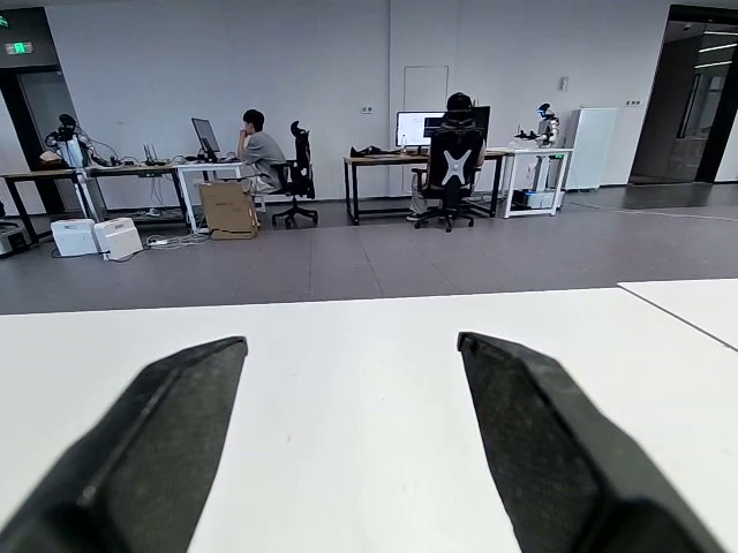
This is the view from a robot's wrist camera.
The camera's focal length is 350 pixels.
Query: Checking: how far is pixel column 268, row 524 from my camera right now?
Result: Roughly 0.177 meters.
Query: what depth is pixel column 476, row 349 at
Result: Roughly 0.090 meters.
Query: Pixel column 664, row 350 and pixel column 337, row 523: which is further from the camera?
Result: Pixel column 664, row 350.
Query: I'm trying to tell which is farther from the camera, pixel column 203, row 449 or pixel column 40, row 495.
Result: Pixel column 203, row 449.
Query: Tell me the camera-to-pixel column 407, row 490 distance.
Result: Roughly 0.190 meters.
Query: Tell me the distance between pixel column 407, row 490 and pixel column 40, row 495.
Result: Roughly 0.175 meters.
